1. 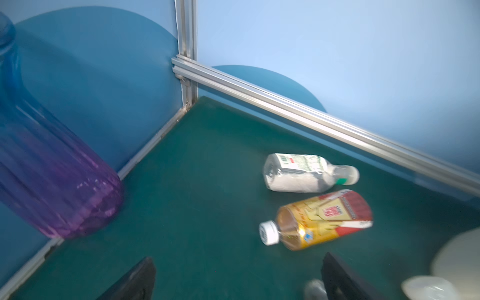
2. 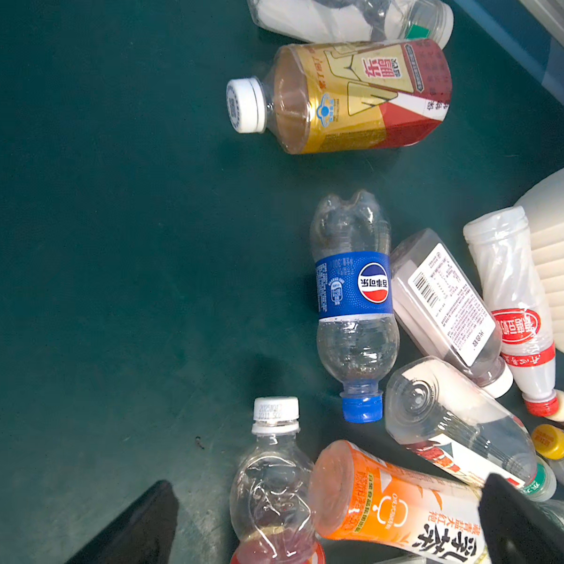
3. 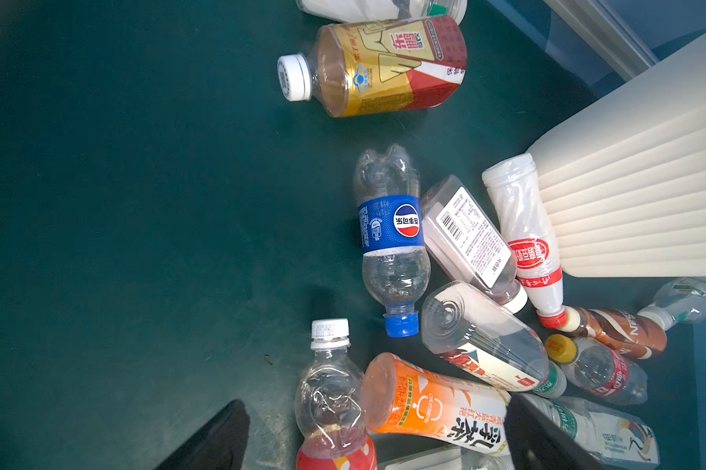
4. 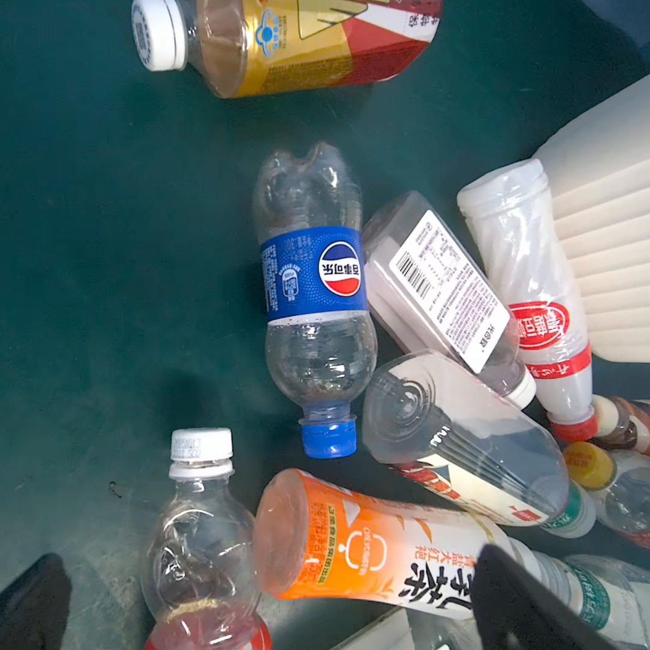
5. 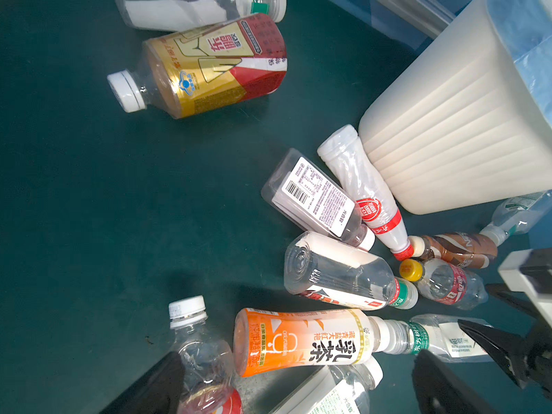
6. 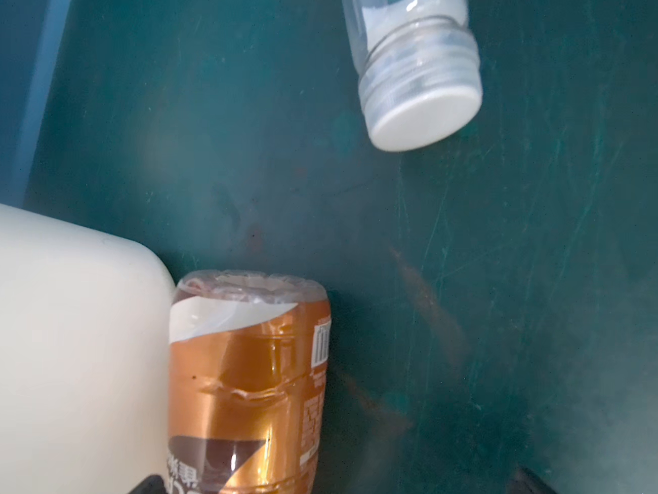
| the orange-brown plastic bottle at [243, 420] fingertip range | 3.3 centimeters |
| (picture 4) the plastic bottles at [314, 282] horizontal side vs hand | Right |
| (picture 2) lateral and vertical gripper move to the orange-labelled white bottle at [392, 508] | Right 4.6 centimeters; down 11.1 centimeters |
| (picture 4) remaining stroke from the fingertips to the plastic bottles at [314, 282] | 13.8 centimeters |
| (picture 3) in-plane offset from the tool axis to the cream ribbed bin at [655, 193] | Right 27.3 centimeters; up 2.5 centimeters |
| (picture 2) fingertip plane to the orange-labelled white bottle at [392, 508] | 6.6 centimeters |
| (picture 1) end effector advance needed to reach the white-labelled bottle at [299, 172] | 20.0 centimeters |
